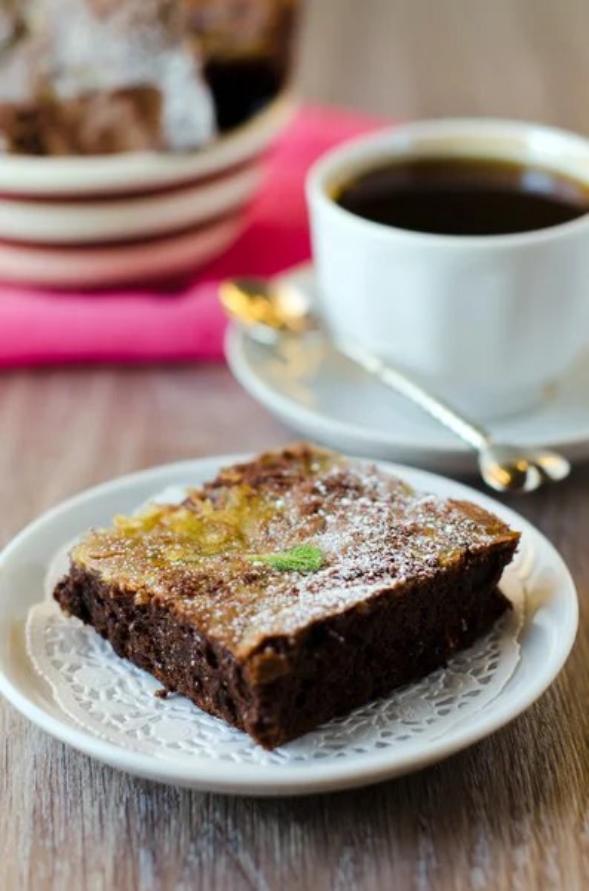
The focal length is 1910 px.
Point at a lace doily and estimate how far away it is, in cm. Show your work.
Pixel: (201, 734)
Edges: (54, 694), (499, 689)
Size in pixels = √((499 − 54)² + (694 − 689)²) = 445 px
Physical size ≈ 10.9 cm
Depth = focal length × physical size ÷ size in pixels = 1910 × 10.9 ÷ 445 = 46.8 cm
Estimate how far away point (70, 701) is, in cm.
46.5
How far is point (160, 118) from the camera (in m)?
0.66
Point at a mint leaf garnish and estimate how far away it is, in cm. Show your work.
Pixel: (293, 559)
Edges: (247, 559), (322, 559)
Size in pixels = 322 − 247 = 75 px
Physical size ≈ 1.9 cm
Depth = focal length × physical size ÷ size in pixels = 1910 × 1.9 ÷ 75 = 48.4 cm
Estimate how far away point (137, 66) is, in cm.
65.4
